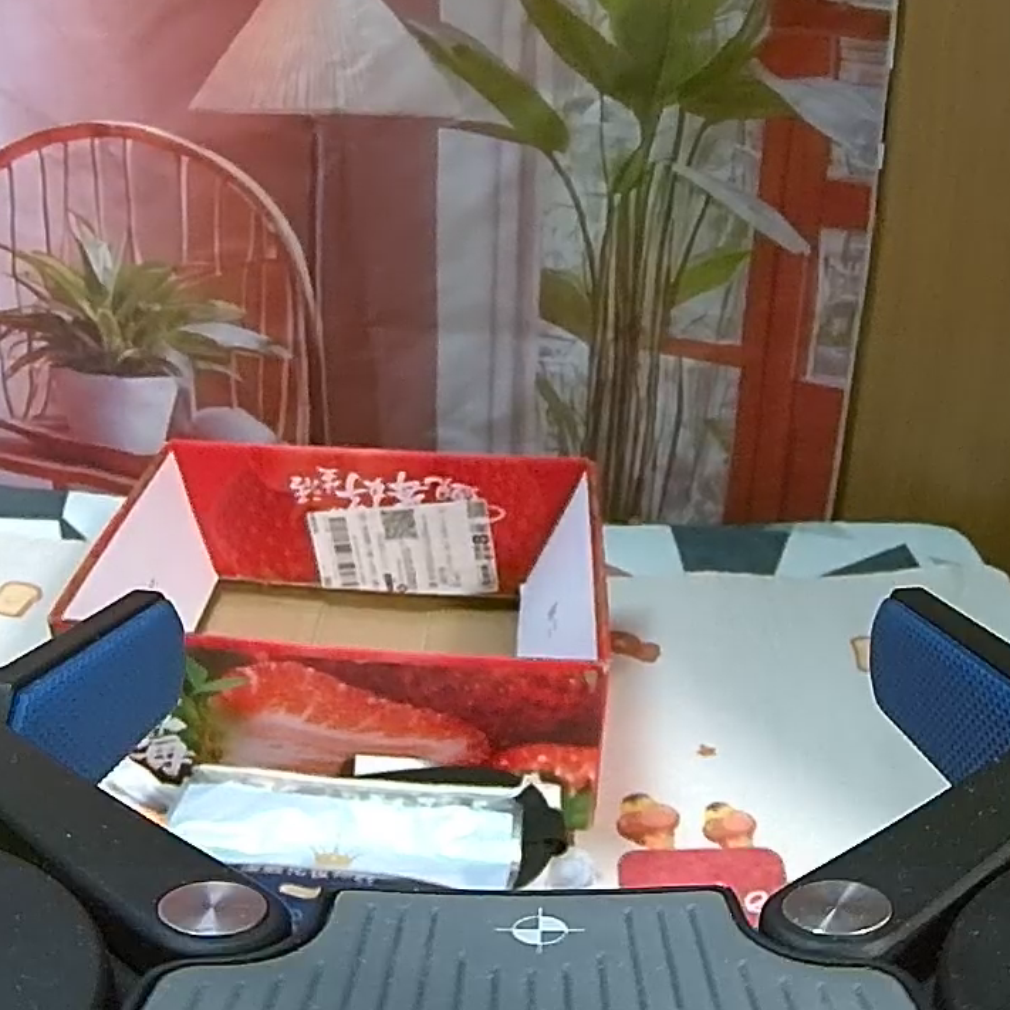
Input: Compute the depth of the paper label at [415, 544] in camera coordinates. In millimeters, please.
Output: 752mm or so.
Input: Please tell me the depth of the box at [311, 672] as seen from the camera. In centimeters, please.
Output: Depth: 52.8cm.
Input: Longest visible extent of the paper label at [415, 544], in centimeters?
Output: 12.8cm, roughly.
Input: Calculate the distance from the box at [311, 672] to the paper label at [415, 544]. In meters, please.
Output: That's roughly 0.227m.
